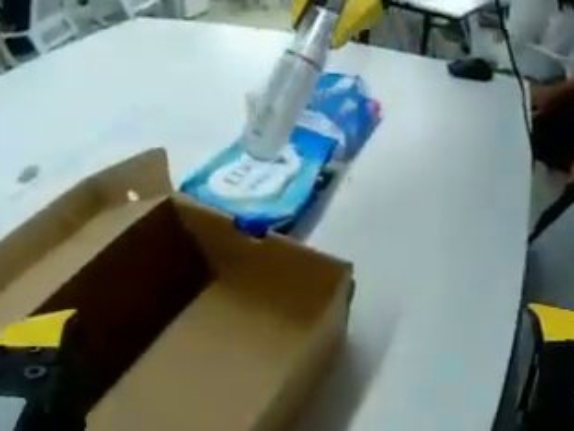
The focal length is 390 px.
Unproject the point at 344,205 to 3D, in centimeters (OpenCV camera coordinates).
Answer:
(6.2, -1.0, 41.4)

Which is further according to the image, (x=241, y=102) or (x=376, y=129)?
(x=241, y=102)

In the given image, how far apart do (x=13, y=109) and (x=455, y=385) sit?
83.6 cm

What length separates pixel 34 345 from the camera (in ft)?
0.27

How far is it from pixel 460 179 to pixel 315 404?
317 millimetres

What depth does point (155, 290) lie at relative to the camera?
0.988ft

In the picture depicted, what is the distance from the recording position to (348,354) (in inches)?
11.27

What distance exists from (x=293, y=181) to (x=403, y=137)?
0.695 ft

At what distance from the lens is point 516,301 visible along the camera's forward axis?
304 mm

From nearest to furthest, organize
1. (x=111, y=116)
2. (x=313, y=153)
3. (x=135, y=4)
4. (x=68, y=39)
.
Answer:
(x=313, y=153) < (x=111, y=116) < (x=68, y=39) < (x=135, y=4)

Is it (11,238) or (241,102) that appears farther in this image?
(241,102)

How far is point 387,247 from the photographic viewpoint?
0.37 m

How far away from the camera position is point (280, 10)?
12.956 ft

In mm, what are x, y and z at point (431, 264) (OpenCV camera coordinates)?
(134, 49, 347)

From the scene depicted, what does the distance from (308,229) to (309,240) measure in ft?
0.05

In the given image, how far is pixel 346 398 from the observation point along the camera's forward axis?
0.26 m

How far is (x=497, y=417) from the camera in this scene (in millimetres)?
243

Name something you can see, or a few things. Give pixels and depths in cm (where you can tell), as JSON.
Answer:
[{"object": "shoe box", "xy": [160, 341], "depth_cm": 29.4}, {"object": "blue-and-white wipes pack", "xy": [286, 153]}, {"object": "white table", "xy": [436, 258], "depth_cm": 35.2}]
